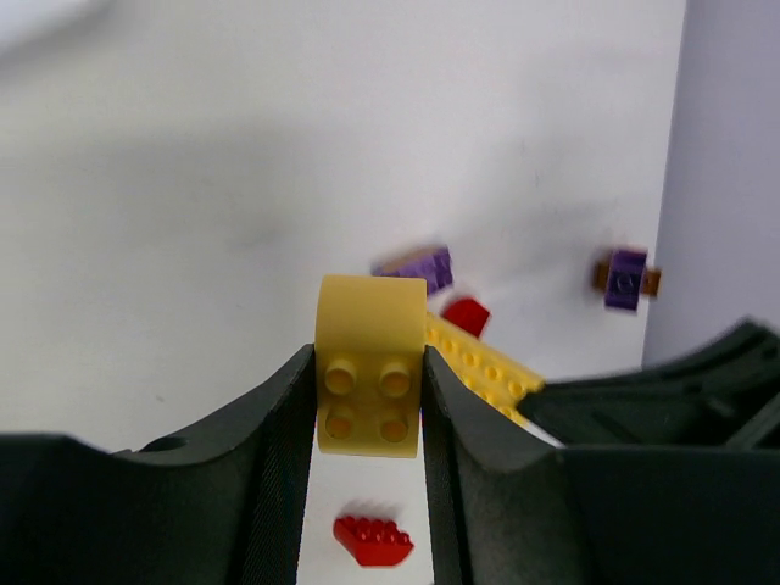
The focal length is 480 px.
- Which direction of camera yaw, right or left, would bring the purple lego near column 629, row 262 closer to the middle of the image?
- Right
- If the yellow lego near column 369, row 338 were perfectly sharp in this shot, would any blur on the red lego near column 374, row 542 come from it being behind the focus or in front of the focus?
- Behind the focus
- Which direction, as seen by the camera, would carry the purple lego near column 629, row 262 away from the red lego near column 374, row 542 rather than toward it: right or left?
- Right
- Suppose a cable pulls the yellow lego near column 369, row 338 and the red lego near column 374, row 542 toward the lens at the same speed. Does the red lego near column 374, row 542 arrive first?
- No
